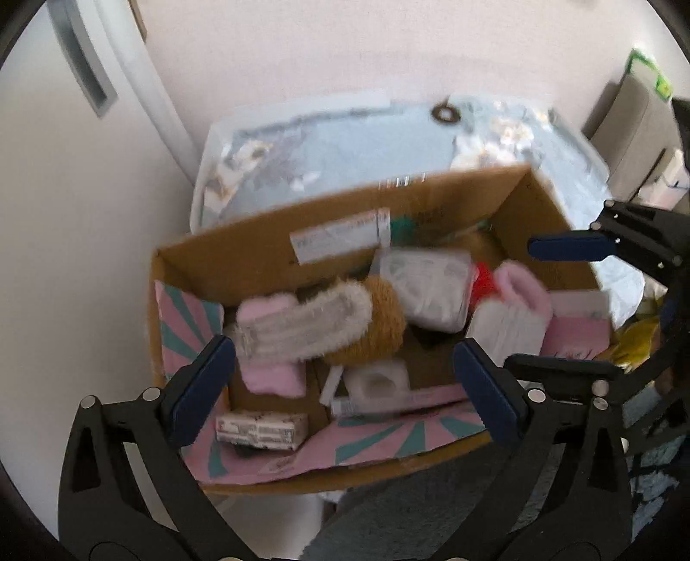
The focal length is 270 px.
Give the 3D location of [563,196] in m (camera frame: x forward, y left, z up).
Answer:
(0.281, -0.326, 0.117)

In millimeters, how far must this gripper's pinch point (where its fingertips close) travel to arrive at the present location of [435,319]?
89

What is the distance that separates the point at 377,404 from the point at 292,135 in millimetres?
349

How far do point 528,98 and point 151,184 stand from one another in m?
0.669

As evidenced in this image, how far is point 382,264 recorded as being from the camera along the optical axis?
0.732 feet

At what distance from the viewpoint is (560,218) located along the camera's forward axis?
0.558 feet

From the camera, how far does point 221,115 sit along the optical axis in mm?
297

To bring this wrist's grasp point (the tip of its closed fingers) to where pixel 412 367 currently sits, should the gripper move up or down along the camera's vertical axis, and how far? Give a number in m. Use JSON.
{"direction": "down", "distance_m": 0.046}

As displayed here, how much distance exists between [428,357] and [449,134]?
30.9 centimetres

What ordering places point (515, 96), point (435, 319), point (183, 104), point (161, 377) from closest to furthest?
1. point (161, 377)
2. point (435, 319)
3. point (183, 104)
4. point (515, 96)

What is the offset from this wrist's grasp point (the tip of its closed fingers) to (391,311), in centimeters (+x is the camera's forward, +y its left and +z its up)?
(4.6, -3.3, 1.1)

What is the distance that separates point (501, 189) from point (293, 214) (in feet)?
0.626

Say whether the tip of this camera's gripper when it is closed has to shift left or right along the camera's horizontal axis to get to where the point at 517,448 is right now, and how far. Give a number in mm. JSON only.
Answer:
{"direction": "right", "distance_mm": 45}

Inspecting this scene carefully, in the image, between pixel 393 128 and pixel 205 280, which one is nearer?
pixel 205 280

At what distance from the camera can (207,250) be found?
0.175m

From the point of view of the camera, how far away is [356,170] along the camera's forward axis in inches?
12.12

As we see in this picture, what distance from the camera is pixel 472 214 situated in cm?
23.9

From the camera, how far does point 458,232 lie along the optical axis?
0.261 m

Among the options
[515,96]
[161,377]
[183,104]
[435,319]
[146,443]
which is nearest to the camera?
[146,443]

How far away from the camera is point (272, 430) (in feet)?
0.591

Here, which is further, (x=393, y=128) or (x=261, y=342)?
(x=393, y=128)

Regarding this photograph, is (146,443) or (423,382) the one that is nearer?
(146,443)

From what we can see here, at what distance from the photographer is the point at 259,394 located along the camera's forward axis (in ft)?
0.721

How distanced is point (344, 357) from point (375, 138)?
28.6cm

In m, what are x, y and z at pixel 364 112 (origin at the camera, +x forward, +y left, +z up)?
(0.347, -0.032, 0.245)

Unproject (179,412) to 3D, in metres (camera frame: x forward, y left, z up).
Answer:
(0.062, 0.049, -0.041)

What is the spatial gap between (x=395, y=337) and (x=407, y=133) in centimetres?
29.2
